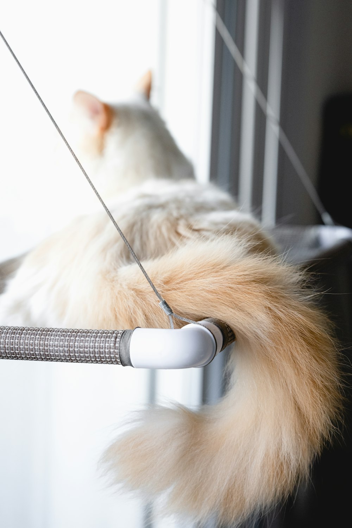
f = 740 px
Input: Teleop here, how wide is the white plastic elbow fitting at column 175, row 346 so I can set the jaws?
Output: 2.7 cm
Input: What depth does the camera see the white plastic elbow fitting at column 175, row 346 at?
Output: 51.2 cm
